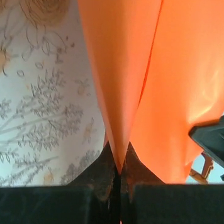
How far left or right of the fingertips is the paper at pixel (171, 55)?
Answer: Right by 3.9 cm.
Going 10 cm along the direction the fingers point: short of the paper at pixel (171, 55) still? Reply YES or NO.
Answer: NO.
